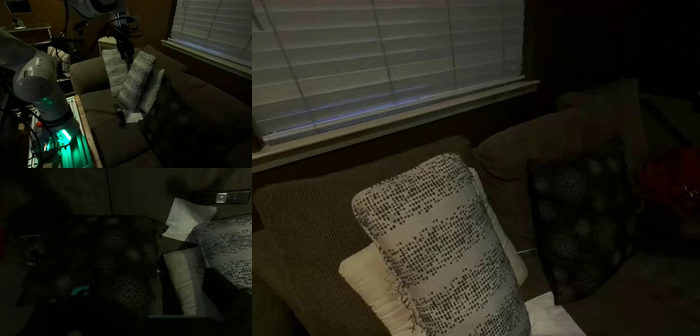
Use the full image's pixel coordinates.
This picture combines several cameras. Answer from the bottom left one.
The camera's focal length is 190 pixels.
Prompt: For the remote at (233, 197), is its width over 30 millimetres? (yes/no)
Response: yes

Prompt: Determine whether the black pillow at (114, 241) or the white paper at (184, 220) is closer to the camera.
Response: the black pillow

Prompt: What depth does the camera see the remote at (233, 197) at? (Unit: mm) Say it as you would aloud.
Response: six hundred fifty-nine millimetres

